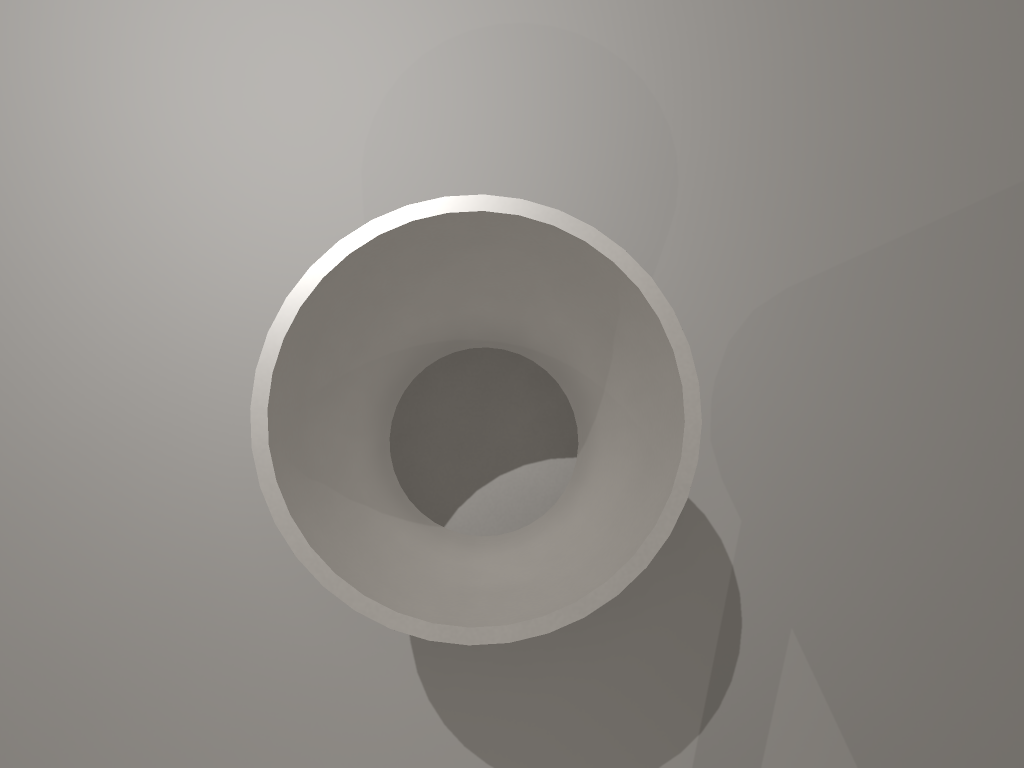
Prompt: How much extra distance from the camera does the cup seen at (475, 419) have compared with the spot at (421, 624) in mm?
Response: roughly 101 millimeters

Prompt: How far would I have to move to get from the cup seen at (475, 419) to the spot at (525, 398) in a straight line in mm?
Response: roughly 14 millimeters

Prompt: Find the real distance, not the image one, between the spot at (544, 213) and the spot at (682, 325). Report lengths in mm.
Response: roughly 109 millimeters

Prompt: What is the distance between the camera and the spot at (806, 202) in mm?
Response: roughly 304 millimeters

